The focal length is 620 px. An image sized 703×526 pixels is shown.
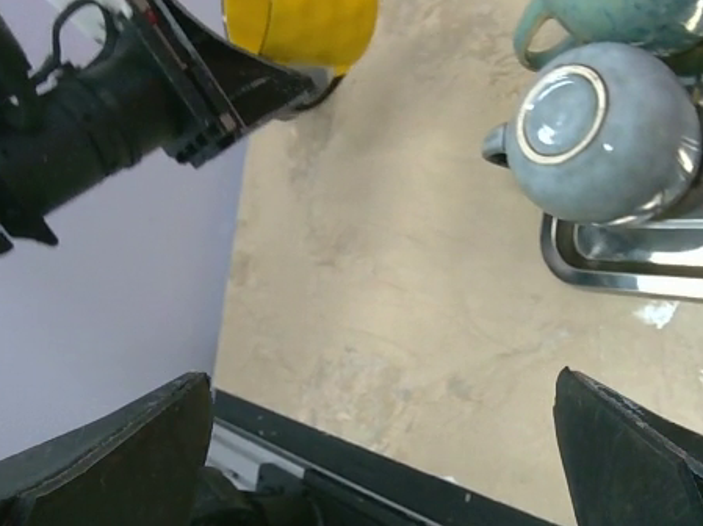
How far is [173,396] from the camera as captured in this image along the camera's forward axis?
12.4cm

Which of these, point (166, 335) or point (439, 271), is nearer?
point (439, 271)

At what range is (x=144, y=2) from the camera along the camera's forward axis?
363mm

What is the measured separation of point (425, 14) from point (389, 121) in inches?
3.81

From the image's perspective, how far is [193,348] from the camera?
0.787 metres

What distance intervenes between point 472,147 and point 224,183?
40.8cm

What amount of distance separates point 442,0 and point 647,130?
0.304 meters

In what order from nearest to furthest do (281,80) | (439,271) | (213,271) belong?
(281,80), (439,271), (213,271)

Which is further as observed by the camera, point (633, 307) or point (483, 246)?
point (483, 246)

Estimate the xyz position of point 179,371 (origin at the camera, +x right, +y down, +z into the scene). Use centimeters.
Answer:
(-21.6, 13.7, 77.9)

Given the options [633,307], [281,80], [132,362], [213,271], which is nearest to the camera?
[633,307]

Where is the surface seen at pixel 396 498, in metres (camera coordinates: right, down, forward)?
(0.037, 0.193, 0.489)

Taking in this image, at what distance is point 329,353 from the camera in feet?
1.938

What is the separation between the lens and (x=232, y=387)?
2.407 ft

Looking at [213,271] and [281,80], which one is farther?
[213,271]

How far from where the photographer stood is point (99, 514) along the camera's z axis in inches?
3.56

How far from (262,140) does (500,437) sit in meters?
0.490

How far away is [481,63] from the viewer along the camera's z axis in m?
0.495

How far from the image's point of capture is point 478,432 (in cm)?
43.4

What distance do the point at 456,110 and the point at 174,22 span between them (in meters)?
0.232

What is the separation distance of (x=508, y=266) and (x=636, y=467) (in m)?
0.352

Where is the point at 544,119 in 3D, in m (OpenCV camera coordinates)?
(0.102, -0.076, 0.327)

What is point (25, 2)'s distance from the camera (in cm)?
67.2
